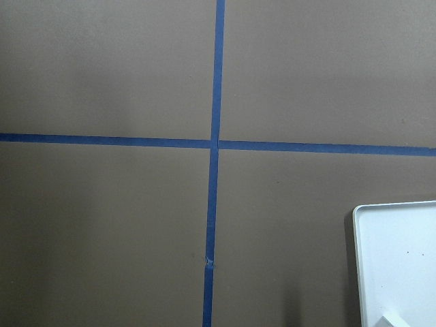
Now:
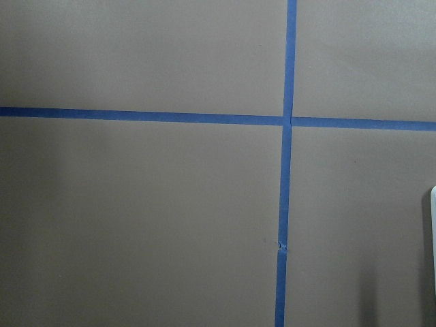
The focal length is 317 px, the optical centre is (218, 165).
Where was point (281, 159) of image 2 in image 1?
[208, 179]
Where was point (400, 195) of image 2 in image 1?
[322, 215]
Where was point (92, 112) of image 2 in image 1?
[45, 137]
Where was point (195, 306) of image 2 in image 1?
[127, 316]
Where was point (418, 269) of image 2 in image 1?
[342, 289]
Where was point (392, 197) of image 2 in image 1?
[315, 216]
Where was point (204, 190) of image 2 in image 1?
[138, 207]
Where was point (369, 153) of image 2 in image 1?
[291, 174]
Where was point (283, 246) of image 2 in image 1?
[209, 261]
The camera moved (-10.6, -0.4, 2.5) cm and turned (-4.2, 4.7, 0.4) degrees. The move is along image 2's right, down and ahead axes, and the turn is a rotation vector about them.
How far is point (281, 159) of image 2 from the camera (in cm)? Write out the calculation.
In image 1: (208, 179)
Lens distortion: small
Without the rotation = (208, 179) rotated by (4.2, -4.7, -0.4) degrees = (182, 156)
Disparity in x = 182 - 281 = -99 px
Pixels from centre = 182 - 218 = -36 px
Depth = (focal length × move right - pixels from centre × move ahead) / disparity = (317 × (-10.6) - (-36) × 2.5) / (-99) = (-3360.2 - (-90)) / (-99) = -3270.2 / (-99) = 33.0 cm
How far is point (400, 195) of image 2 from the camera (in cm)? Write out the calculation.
In image 1: (322, 215)
Lens distortion: small
Without the rotation = (322, 215) rotated by (4.2, -4.7, -0.4) degrees = (293, 190)
Disparity in x = 293 - 400 = -107 px
Pixels from centre = 293 - 218 = 75 px
Depth = (focal length × move right - pixels from centre × move ahead) / disparity = (317 × (-10.6) - 75 × 2.5) / (-107) = (-3360.2 - 187.5) / (-107) = -3547.7 / (-107) = 33.2 cm
